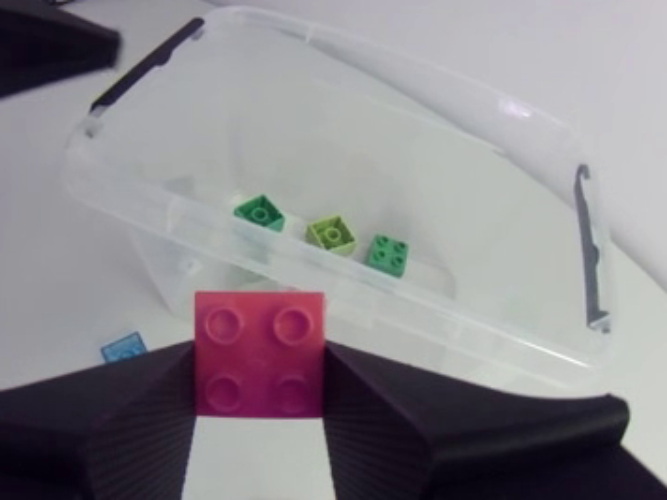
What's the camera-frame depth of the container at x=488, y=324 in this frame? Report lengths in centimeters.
15.8 cm.
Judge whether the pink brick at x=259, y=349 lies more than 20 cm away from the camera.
Nope.
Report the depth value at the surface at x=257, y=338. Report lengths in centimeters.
9.8 cm.
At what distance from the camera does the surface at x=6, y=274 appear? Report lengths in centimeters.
29.5 cm.
